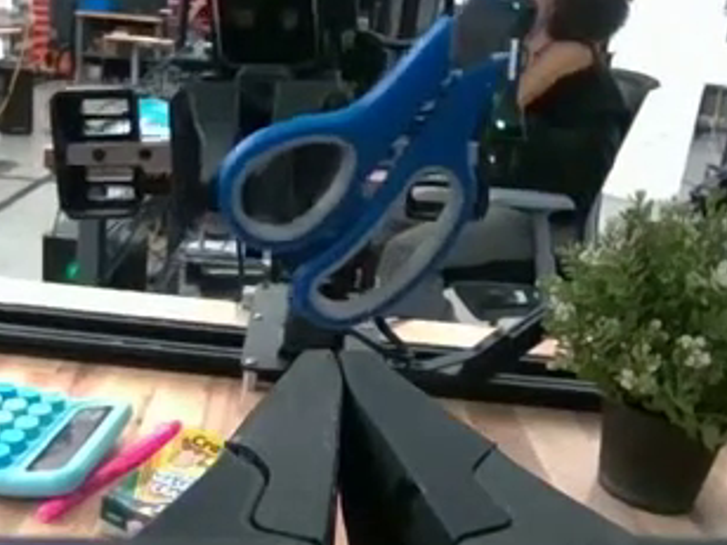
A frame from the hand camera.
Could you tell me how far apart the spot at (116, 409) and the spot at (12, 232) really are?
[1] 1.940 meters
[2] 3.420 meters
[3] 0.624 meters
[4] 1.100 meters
2

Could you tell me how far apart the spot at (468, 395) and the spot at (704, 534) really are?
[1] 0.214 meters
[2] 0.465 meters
1

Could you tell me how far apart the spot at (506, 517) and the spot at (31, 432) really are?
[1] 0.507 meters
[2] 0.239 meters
1

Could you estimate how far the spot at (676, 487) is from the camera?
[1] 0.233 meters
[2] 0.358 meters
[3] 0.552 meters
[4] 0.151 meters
3

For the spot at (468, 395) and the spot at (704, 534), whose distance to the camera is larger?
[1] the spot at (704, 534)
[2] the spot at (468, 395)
2

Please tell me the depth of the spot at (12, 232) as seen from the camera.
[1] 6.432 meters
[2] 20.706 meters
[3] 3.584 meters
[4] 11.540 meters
3

